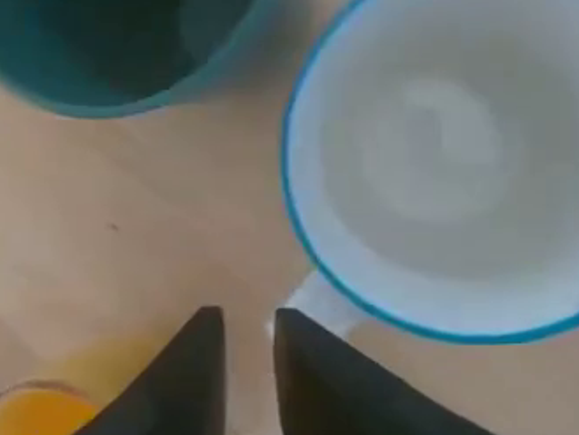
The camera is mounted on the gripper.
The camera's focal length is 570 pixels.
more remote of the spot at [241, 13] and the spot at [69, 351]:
the spot at [69, 351]
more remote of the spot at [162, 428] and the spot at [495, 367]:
the spot at [495, 367]
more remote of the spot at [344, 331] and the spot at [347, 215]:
the spot at [344, 331]
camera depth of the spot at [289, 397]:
94 mm
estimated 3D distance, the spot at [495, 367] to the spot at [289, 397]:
192 mm
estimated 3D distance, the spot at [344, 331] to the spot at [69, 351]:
164 mm
